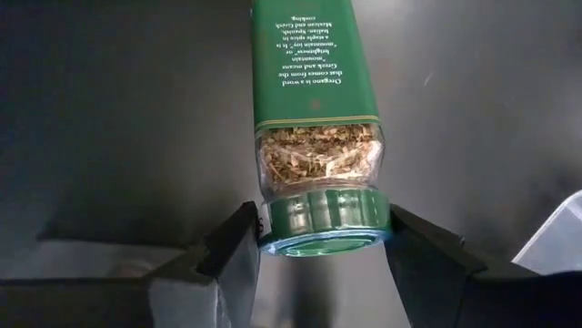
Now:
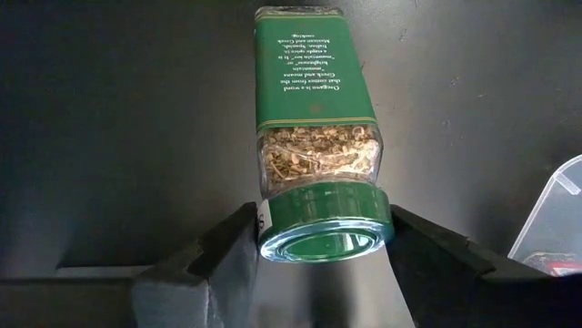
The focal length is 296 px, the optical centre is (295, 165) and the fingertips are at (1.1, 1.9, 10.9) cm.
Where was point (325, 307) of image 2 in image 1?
[308, 303]
